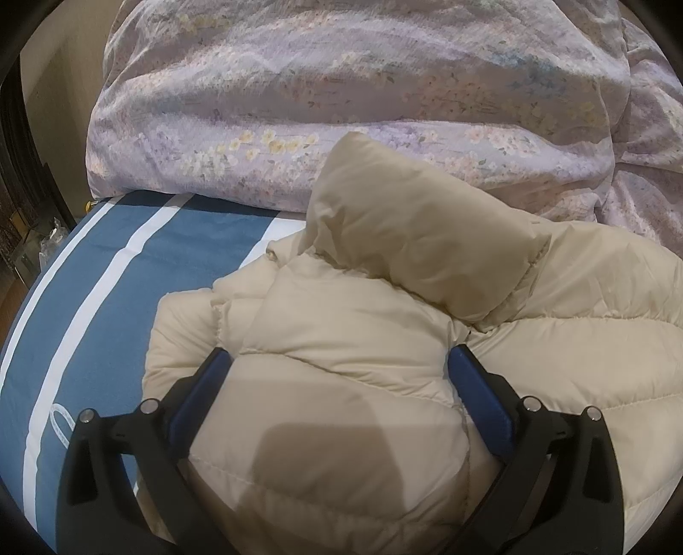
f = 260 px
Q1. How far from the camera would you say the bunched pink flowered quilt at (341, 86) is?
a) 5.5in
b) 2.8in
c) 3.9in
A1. a

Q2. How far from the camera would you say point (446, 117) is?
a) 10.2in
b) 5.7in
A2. b

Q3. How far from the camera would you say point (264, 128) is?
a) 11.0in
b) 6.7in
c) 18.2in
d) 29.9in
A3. b

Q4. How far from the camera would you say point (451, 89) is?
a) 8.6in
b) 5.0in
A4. b

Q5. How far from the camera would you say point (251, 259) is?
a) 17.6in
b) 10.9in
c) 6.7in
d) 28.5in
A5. c

